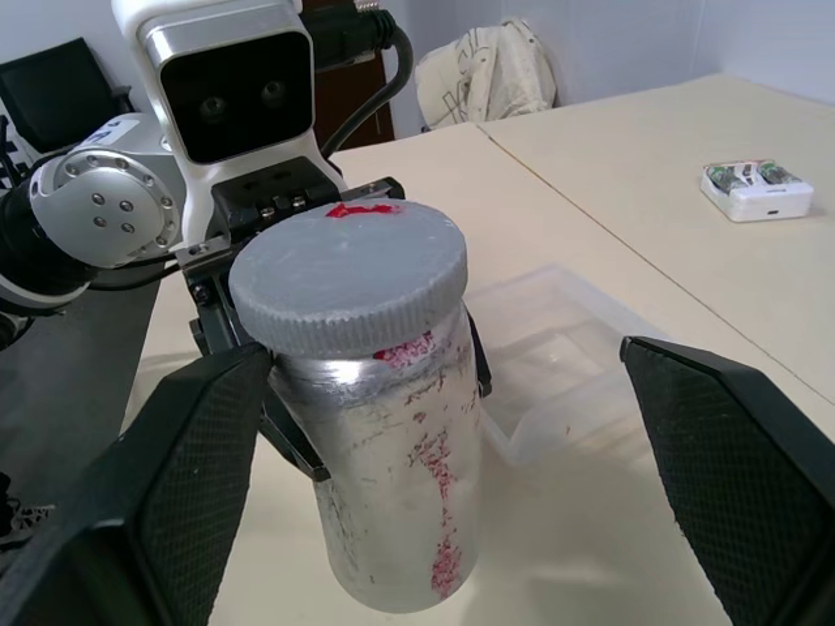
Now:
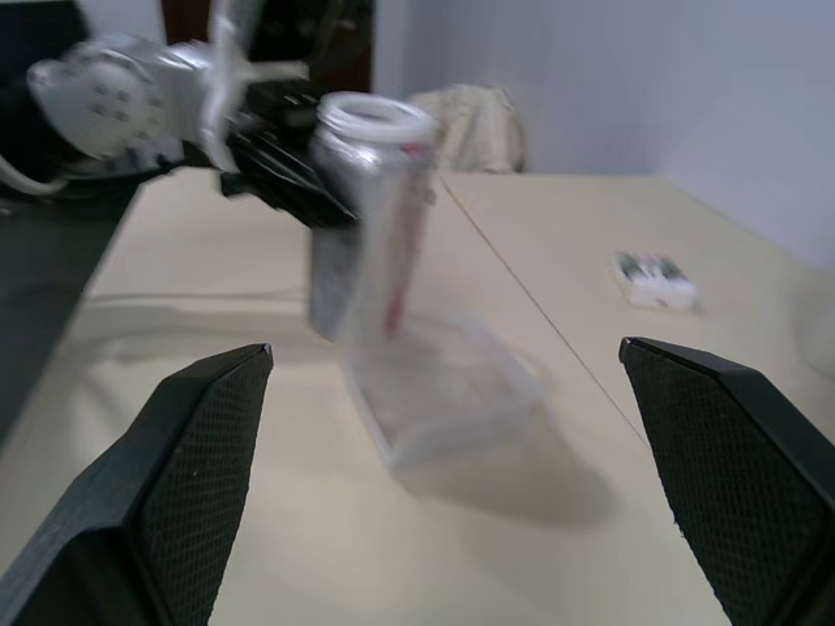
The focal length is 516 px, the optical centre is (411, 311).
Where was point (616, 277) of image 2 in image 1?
[709, 194]
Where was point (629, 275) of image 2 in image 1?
[726, 189]
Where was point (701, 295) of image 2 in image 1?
[818, 194]
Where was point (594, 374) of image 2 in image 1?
[715, 310]
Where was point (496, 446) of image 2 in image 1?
[624, 414]
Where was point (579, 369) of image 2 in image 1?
[696, 307]
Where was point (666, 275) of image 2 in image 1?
[771, 181]
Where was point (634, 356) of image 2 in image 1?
on the gripper
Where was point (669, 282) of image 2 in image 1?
[777, 187]
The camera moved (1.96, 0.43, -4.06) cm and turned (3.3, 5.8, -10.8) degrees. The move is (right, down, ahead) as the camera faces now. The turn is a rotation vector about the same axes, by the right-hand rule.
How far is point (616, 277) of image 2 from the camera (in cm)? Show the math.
In image 1: (709, 194)
Lens distortion: small
With the camera's turn undone = (709, 194) rotated by (-3.3, -5.8, 10.8) degrees = (654, 279)
Shift in x = 654 - 616 = 38 px
Pixels from centre = 654 - 411 = 243 px
Depth = (focal length * move right - pixels from centre * move ahead) / shift = (516 * 1.96 - 243 * (-4.06)) / 38 = (1011.36 - (-986.58)) / 38 = 1997.94 / 38 = 52.6 cm
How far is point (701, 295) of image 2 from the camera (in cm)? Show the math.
In image 1: (818, 194)
Lens distortion: small
With the camera's turn undone = (818, 194) rotated by (-3.3, -5.8, 10.8) degrees = (748, 299)
Shift in x = 748 - 701 = 47 px
Pixels from centre = 748 - 411 = 337 px
Depth = (focal length * move right - pixels from centre * move ahead) / shift = (516 * 1.96 - 337 * (-4.06)) / 47 = (1011.36 - (-1368.22)) / 47 = 2379.58 / 47 = 50.6 cm
